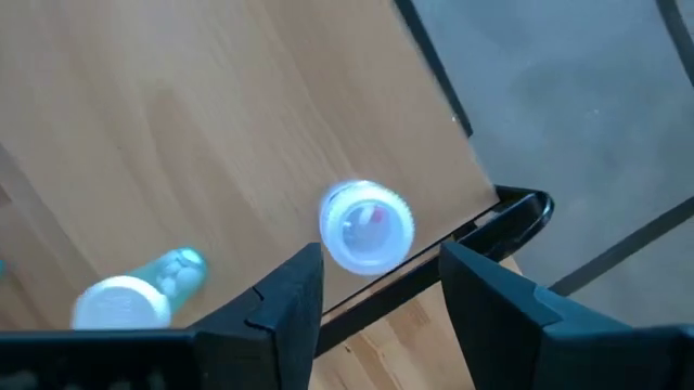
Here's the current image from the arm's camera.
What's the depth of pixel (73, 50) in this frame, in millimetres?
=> From the lens, pixel (73, 50) is about 161 millimetres away.
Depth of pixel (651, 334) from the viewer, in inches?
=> Looking through the camera, pixel (651, 334) is about 1.6 inches away.
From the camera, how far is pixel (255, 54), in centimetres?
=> In camera coordinates, pixel (255, 54) has a depth of 17.2 centimetres.
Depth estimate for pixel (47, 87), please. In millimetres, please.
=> The distance between the lens and pixel (47, 87) is 161 millimetres.
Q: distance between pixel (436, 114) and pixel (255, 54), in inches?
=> Pixel (436, 114) and pixel (255, 54) sit about 3.8 inches from each other.
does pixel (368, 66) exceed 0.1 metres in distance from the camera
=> yep
